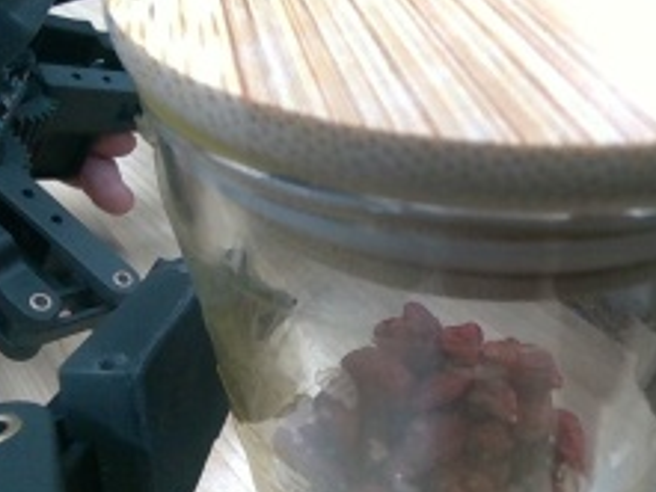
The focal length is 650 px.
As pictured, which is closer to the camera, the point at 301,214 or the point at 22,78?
the point at 301,214

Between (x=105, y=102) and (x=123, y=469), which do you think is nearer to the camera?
(x=123, y=469)

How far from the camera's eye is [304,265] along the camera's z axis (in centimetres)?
5.4

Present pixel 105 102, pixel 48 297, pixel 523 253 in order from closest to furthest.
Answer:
pixel 523 253, pixel 48 297, pixel 105 102

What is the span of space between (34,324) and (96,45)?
0.430 feet

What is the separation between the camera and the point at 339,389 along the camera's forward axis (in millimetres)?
62

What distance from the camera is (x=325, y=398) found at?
0.06 metres

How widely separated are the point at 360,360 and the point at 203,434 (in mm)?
38

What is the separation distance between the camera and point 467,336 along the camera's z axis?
54mm

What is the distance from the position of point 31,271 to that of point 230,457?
85 millimetres

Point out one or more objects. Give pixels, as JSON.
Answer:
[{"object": "glass jar", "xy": [464, 380]}, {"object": "round bamboo lid", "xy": [509, 25]}]

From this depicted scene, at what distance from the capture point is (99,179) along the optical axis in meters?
0.28

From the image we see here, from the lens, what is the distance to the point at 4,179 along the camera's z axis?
19.9cm

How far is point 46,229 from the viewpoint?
0.19 meters

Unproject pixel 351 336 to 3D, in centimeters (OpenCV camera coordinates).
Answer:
(0.2, 0.8, 5.8)

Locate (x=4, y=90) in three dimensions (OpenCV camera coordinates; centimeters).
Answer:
(-10.0, -4.9, 21.2)

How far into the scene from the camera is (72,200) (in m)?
0.34
